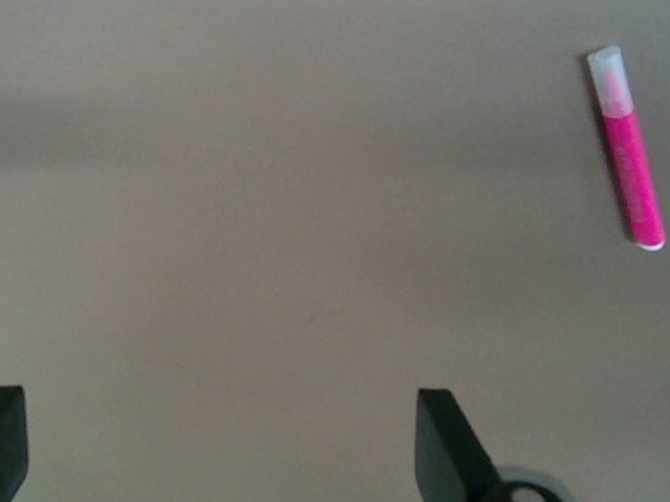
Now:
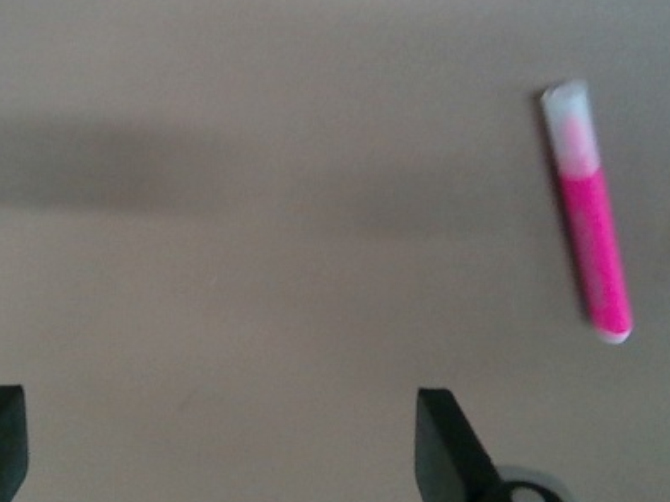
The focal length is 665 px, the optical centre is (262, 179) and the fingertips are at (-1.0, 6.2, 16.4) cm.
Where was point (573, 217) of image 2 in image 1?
[614, 150]
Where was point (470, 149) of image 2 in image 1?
[534, 100]
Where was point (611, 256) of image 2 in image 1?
[645, 181]
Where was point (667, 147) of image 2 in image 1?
out of view
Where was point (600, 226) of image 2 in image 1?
[636, 156]
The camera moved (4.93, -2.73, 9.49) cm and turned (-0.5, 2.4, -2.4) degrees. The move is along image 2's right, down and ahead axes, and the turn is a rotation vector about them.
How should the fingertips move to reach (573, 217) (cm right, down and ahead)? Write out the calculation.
In image 1: (614, 150)
Lens distortion: small
With the camera's turn undone = (614, 150) rotated by (0.5, -2.4, 2.4) degrees = (580, 159)
Disparity in y = 159 - 217 = -58 px
Pixels from centre = 159 - 179 = -20 px
Depth = (focal length · move down - pixels from centre · move ahead) / disparity = (665 · (-2.73) - (-20) · 9.49) / (-58) = (-1815.45 - (-189.8)) / (-58) = -1625.65 / (-58) = 28.0 cm
Right of the camera = (x - centre x) · depth / focal length = (573 - 262) · 28.0 / 665 = 13.1 cm
Down from the camera = (y - centre y) · depth / focal length = (217 - 179) · 28.0 / 665 = 1.6 cm
From the fingertips = (right, down, depth) - fingertips = (13.1, 1.6, 28.0) - (-1.0, 6.2, 16.4) = (14.1, -4.6, 11.6) cm
Would closing now pinch that exact spot? no
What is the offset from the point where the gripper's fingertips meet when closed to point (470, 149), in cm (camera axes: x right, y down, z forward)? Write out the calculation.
In image 1: (534, 100)
Lens distortion: small
With the camera's turn undone = (534, 100) rotated by (0.5, -2.4, 2.4) degrees = (505, 106)
Disparity in y = 106 - 149 = -43 px
Pixels from centre = 106 - 179 = -73 px
Depth = (focal length · move down - pixels from centre · move ahead) / disparity = (665 · (-2.73) - (-73) · 9.49) / (-43) = (-1815.45 - (-692.77)) / (-43) = -1122.68 / (-43) = 26.1 cm
Right of the camera = (x - centre x) · depth / focal length = (470 - 262) · 26.1 / 665 = 8.2 cm
Down from the camera = (y - centre y) · depth / focal length = (149 - 179) · 26.1 / 665 = -1.2 cm
From the fingertips = (right, down, depth) - fingertips = (8.2, -1.2, 26.1) - (-1.0, 6.2, 16.4) = (9.2, -7.4, 9.7) cm
Would closing now pinch that exact spot? no
